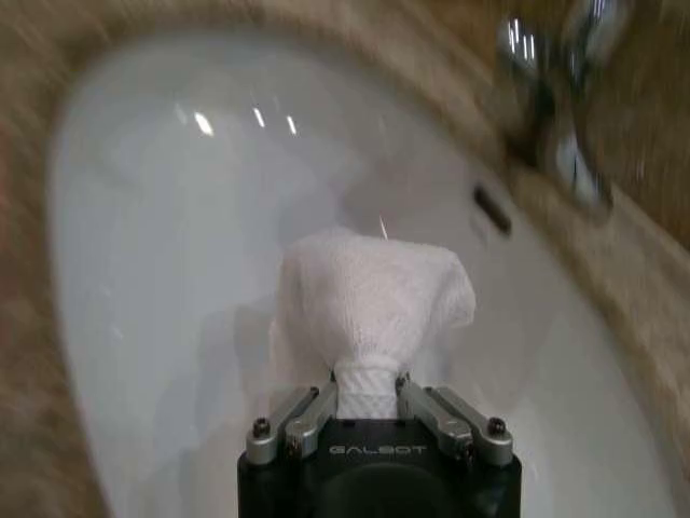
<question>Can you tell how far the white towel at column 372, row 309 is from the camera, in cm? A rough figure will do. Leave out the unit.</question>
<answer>18</answer>
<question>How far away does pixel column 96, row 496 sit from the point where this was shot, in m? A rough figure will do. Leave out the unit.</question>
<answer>0.13</answer>
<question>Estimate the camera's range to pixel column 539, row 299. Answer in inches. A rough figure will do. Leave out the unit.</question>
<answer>12</answer>
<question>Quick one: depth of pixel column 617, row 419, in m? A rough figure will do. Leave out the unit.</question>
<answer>0.23</answer>
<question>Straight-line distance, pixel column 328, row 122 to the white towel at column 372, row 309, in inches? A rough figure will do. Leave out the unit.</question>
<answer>10</answer>
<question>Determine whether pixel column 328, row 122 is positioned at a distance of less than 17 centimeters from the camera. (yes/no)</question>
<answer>No</answer>
